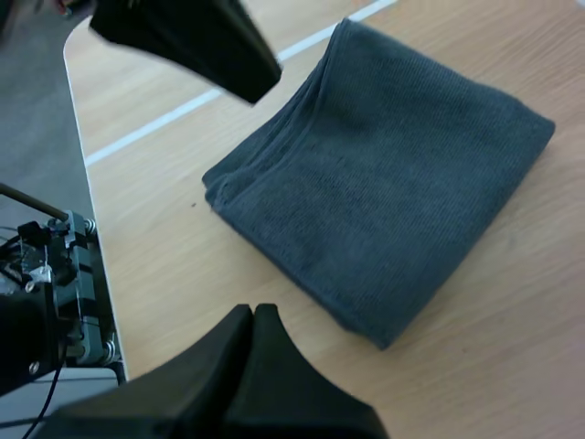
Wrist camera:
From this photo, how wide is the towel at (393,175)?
roughly 17cm
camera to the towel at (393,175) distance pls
About 24cm from the camera.
